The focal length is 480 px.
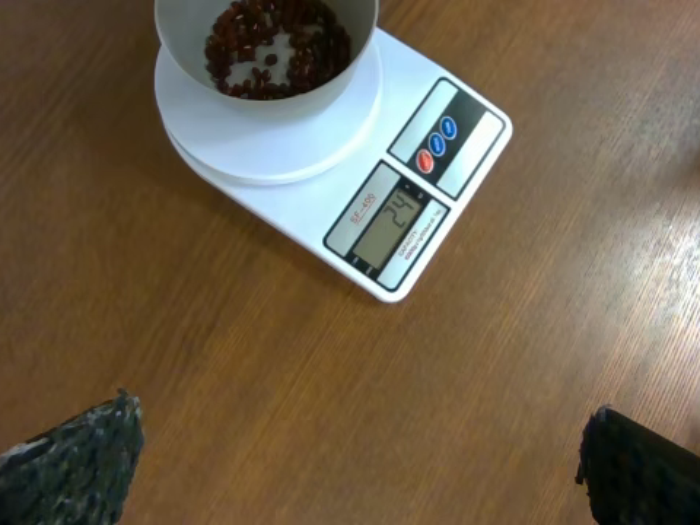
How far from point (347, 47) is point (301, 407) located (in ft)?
0.740

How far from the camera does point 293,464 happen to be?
11.37 inches

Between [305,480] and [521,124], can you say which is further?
[521,124]

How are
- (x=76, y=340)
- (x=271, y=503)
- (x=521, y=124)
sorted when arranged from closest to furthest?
(x=271, y=503) < (x=76, y=340) < (x=521, y=124)

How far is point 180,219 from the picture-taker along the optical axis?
1.056ft

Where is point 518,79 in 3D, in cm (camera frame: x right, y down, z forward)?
(12.4, -13.4, 34.1)

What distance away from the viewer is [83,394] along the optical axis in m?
0.299

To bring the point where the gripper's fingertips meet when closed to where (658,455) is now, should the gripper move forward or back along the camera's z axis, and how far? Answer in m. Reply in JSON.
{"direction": "back", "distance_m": 0.022}

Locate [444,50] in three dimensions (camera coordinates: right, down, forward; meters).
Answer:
(0.070, -0.157, 0.346)

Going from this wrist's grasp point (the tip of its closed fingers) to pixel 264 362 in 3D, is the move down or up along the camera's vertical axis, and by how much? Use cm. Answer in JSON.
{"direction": "down", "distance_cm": 2.9}

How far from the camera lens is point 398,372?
0.299 meters

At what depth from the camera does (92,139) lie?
33.5 centimetres

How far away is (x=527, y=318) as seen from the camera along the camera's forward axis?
0.305 m

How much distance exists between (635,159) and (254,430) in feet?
1.044

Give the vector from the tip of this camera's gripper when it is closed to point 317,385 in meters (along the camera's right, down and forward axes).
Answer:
(-0.023, 0.043, 0.203)

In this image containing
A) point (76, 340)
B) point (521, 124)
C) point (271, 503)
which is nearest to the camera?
point (271, 503)

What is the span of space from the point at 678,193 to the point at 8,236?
0.460 m

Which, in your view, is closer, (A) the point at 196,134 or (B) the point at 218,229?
(A) the point at 196,134

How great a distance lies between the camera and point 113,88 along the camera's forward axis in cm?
34.3

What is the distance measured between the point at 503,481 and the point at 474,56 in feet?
0.962

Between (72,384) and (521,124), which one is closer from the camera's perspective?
(72,384)

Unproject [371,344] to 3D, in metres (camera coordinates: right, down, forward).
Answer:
(0.014, 0.053, 0.303)

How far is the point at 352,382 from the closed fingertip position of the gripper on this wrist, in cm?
20.8

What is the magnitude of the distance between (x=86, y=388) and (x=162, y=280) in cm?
8.0

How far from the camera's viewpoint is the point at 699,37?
1.139 ft

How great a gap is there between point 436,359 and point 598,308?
114 millimetres

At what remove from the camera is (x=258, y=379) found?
299mm
